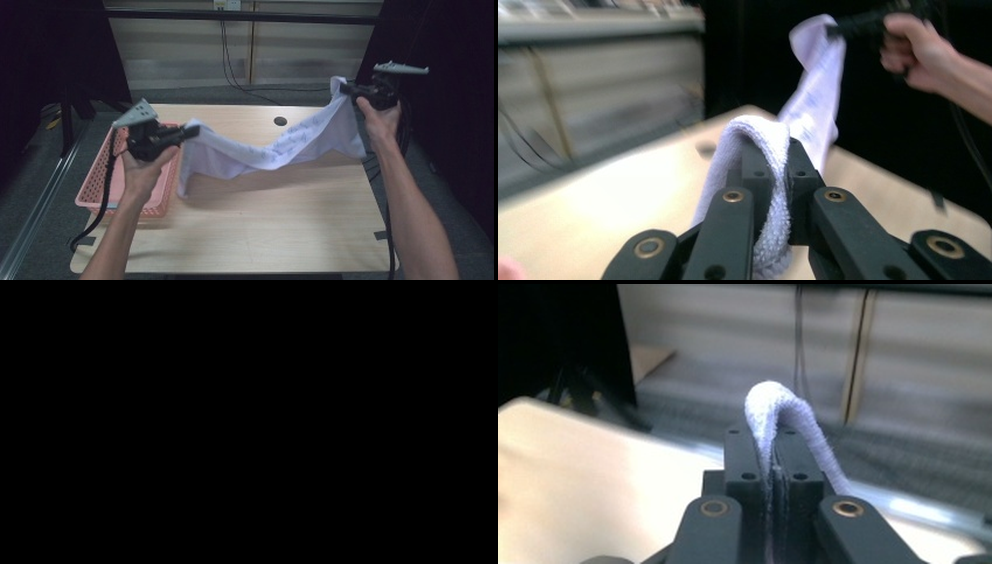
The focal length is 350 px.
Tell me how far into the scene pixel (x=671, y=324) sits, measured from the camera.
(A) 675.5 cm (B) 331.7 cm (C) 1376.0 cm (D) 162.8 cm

(D)

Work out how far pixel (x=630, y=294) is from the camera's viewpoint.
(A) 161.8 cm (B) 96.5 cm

(A)

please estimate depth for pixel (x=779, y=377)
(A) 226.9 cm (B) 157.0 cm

(B)

